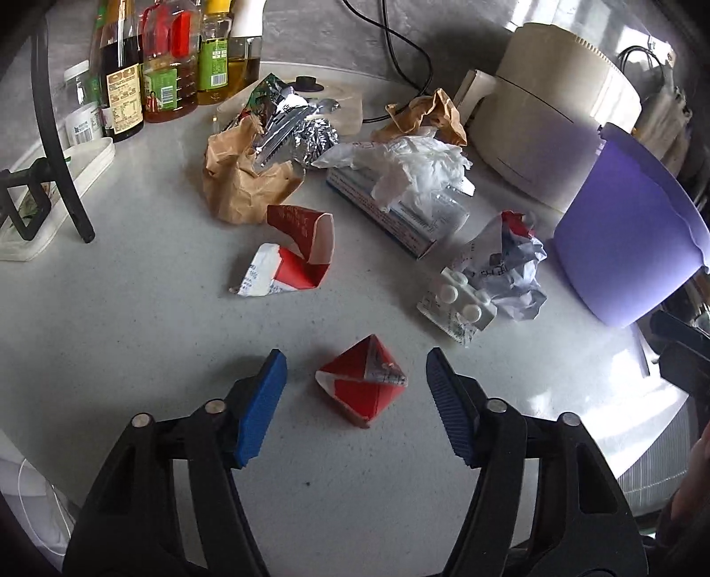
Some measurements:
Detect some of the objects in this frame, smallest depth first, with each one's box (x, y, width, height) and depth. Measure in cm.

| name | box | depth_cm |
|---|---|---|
| red white paper scrap | [316, 335, 92, 92] | 12.0 |
| red white paper scrap | [230, 205, 104, 91] | 14.4 |
| crumpled white plastic bag | [450, 211, 97, 110] | 14.4 |
| crumpled brown paper | [202, 115, 102, 109] | 15.3 |
| crumpled white plastic bag | [312, 135, 160, 86] | 17.0 |
| crumpled brown paper | [371, 88, 96, 58] | 18.5 |
| crumpled silver wrapper | [290, 118, 49, 49] | 20.3 |

